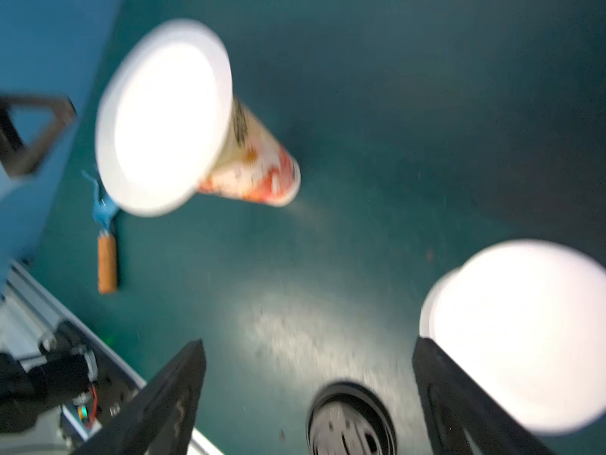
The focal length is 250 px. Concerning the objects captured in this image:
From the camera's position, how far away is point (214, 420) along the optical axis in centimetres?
32.8

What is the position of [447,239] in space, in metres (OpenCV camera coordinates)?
(0.145, 0.010, 0.256)

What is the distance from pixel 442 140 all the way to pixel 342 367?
0.249m

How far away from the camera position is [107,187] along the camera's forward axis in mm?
170

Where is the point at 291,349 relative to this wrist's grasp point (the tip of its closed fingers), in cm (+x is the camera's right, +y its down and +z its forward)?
(-1.8, 8.4, 20.5)

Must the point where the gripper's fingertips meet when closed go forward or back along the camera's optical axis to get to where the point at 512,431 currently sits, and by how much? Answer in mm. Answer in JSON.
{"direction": "back", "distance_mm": 35}

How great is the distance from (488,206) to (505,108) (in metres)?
0.094

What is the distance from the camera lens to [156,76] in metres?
0.171

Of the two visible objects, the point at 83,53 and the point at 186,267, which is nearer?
the point at 186,267

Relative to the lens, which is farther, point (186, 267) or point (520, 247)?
point (186, 267)

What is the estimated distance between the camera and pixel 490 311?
237 mm

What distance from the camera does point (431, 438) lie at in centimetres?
8.6

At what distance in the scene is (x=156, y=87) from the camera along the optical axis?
0.563 feet

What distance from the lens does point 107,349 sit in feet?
1.353

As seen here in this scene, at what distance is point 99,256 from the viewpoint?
41.7 centimetres

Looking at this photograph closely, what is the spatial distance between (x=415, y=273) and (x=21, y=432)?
51.2 cm

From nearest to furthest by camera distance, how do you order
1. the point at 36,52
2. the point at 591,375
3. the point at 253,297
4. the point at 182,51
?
the point at 182,51 → the point at 591,375 → the point at 253,297 → the point at 36,52

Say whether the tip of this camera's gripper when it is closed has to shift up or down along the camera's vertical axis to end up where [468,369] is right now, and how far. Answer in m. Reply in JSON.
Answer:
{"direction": "down", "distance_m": 0.073}

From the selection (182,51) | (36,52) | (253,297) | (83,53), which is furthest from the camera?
(83,53)

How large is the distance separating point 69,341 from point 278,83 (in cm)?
51.3

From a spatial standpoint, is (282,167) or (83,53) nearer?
(282,167)

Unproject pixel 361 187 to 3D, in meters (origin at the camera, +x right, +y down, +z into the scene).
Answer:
(0.068, -0.043, 0.294)

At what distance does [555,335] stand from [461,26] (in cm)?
30.1

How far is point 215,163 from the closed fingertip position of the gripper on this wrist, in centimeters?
12.1

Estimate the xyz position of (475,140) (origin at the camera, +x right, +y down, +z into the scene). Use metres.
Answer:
(0.176, -0.083, 0.258)

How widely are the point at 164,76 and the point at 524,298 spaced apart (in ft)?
1.102

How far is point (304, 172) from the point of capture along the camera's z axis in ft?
1.059
